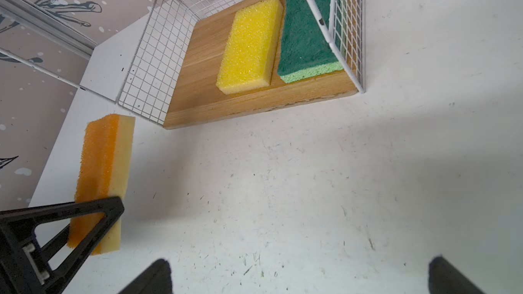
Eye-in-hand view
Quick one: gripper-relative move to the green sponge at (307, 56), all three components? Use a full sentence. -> My fingers reach the green sponge at (307, 56) once I move 0.4 in to the right, 1.0 in up and 7.8 in forward.
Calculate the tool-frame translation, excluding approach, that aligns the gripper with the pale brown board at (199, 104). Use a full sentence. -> Aligning the claw with the pale brown board at (199, 104) in the gripper's frame takes 5.2 in to the left and 2.0 in down.
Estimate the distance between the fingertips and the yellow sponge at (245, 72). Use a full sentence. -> From the fingertips, the distance to the yellow sponge at (245, 72) comes to 9.4 in.
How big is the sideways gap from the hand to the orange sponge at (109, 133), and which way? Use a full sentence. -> Compared with the fingertips, the orange sponge at (109, 133) sits off to the side by 6.9 in to the left.
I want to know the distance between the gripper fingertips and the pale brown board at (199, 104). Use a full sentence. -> The straight-line distance between the gripper tips and the pale brown board at (199, 104) is 11.9 in.
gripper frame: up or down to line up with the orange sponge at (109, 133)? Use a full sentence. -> To aim directly at the orange sponge at (109, 133), the end effector must shift, in its own frame, down.
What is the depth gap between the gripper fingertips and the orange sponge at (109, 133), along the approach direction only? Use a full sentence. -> The fingertips would come level with the orange sponge at (109, 133) after a forward move of 6.0 in.
